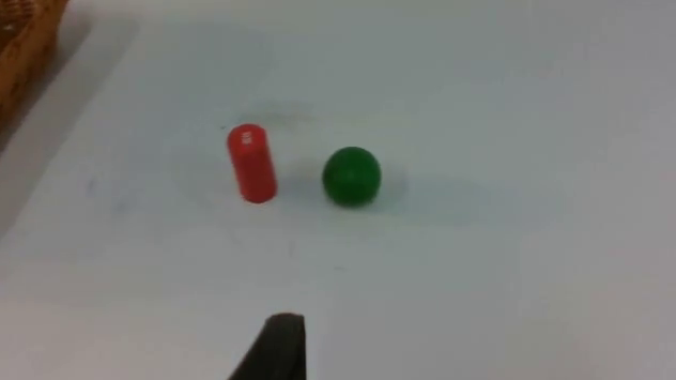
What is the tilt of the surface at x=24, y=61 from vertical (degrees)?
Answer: 23
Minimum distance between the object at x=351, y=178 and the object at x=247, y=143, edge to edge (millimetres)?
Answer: 36
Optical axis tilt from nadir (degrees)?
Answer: 39
